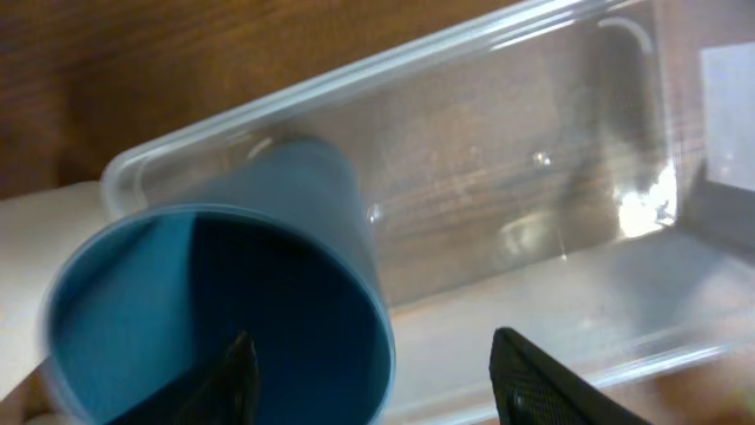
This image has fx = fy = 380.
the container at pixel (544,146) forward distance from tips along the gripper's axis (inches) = 7.1
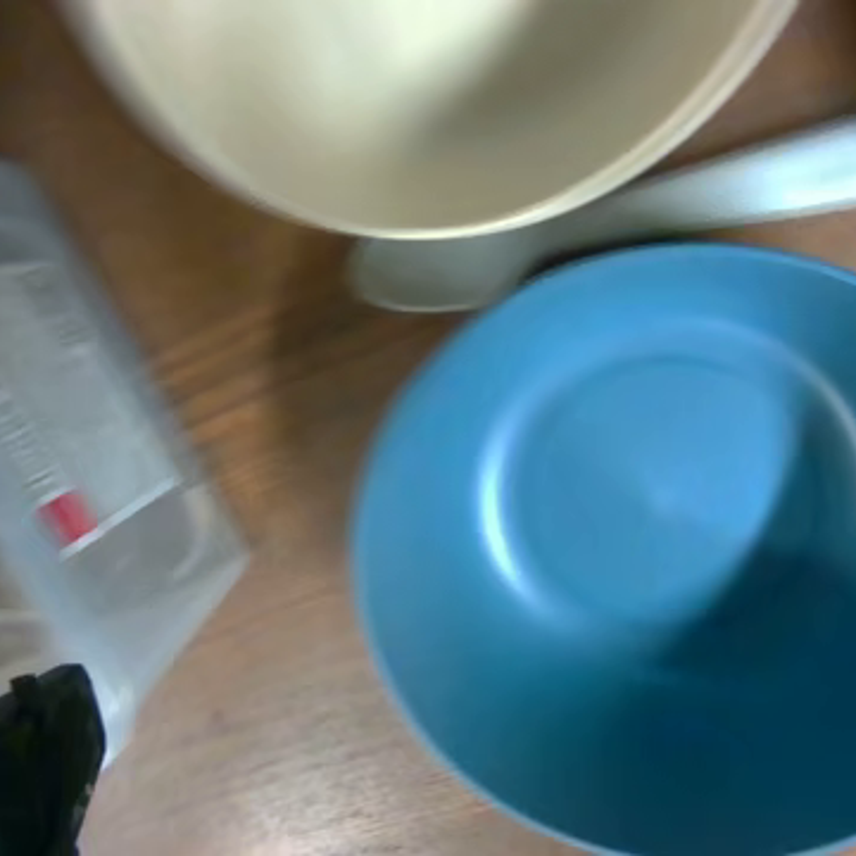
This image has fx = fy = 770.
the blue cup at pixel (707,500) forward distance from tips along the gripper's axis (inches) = 5.7
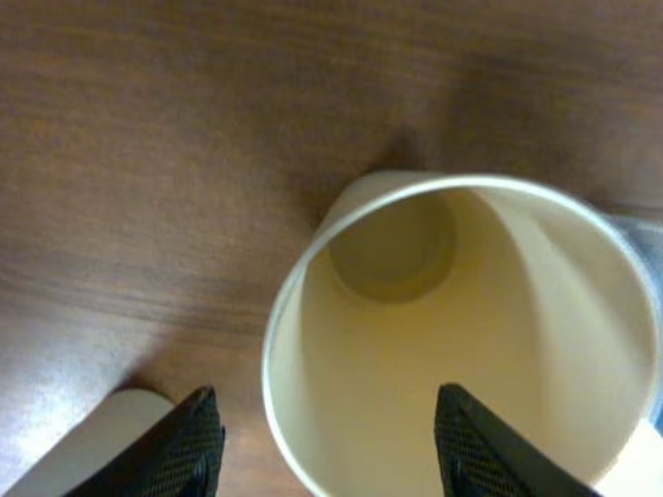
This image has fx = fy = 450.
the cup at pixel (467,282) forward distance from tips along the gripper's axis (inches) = 4.8
